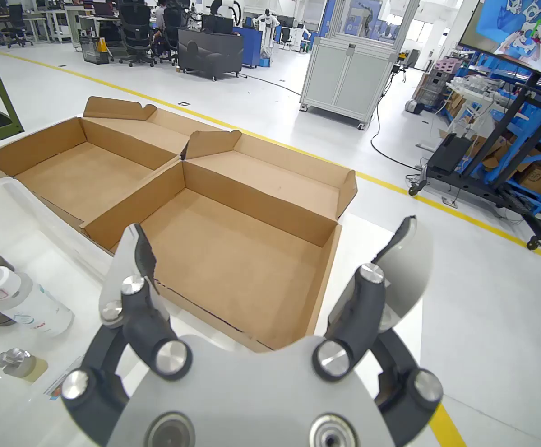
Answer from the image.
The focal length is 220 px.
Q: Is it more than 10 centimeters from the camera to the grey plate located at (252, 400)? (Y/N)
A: N
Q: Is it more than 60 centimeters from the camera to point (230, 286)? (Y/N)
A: N
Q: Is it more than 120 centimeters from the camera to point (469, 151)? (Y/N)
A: Y
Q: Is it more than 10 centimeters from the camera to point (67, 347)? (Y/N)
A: Y
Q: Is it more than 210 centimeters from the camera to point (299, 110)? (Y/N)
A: Y
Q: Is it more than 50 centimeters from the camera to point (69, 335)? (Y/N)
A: N
